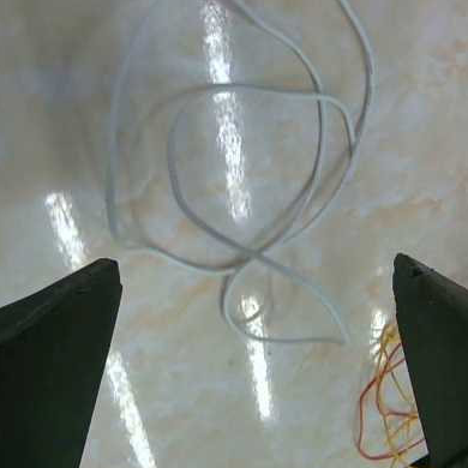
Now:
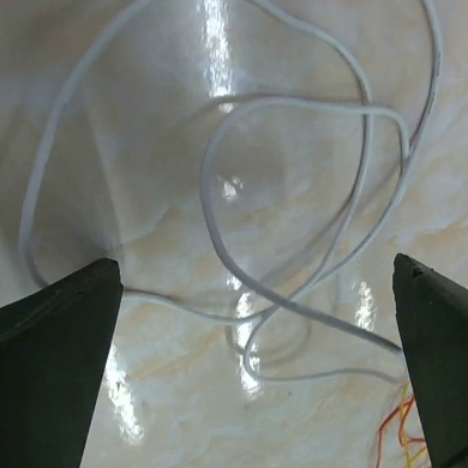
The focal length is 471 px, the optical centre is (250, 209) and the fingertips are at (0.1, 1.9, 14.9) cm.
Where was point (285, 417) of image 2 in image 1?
[267, 377]
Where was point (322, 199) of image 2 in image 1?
[283, 173]
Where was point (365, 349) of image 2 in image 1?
[337, 317]
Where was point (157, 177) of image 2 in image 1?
[143, 149]
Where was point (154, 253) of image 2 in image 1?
[143, 213]
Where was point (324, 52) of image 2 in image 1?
[276, 49]
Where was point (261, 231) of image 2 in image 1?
[232, 199]
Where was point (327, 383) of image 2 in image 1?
[304, 347]
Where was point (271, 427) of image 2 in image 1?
[255, 386]
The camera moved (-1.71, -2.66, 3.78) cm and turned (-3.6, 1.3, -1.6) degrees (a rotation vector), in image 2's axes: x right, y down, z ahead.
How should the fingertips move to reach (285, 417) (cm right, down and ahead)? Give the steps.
Match in image 1: (267, 377)
Lens distortion: small
Without the rotation = (267, 377) rotated by (3.6, -1.3, 1.6) degrees = (252, 345)
Shift in y = 345 - 417 = -72 px
Pixels from centre = 345 - 209 = 136 px
Depth = (focal length × move down - pixels from centre × move ahead) / shift = (471 × (-2.66) - 136 × 3.78) / (-72) = (-1252.86 - 514.08) / (-72) = -1766.94 / (-72) = 24.5 cm
Right of the camera = (x - centre x) × depth / focal length = (285 - 250) × 24.5 / 471 = 1.8 cm
Down from the camera = (y - centre y) × depth / focal length = (417 - 209) × 24.5 / 471 = 10.8 cm
From the fingertips = (right, down, depth) - fingertips = (1.8, 10.8, 24.5) - (0.1, 1.9, 14.9) = (1.7, 8.9, 9.6) cm
Between the fingers? no
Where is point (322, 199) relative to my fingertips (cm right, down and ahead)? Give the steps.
Match in image 1: (283, 173)
Lens distortion: small
Without the rotation = (283, 173) rotated by (3.6, -1.3, 1.6) degrees = (274, 144)
Shift in y = 144 - 199 = -55 px
Pixels from centre = 144 - 209 = -65 px
Depth = (focal length × move down - pixels from centre × move ahead) / shift = (471 × (-2.66) - (-65) × 3.78) / (-55) = (-1252.86 - (-245.7)) / (-55) = -1007.16 / (-55) = 18.3 cm
Right of the camera = (x - centre x) × depth / focal length = (322 - 250) × 18.3 / 471 = 2.8 cm
Down from the camera = (y - centre y) × depth / focal length = (199 - 209) × 18.3 / 471 = -0.4 cm
From the fingertips = (right, down, depth) - fingertips = (2.8, -0.4, 18.3) - (0.1, 1.9, 14.9) = (2.7, -2.3, 3.4) cm
Between the fingers? no
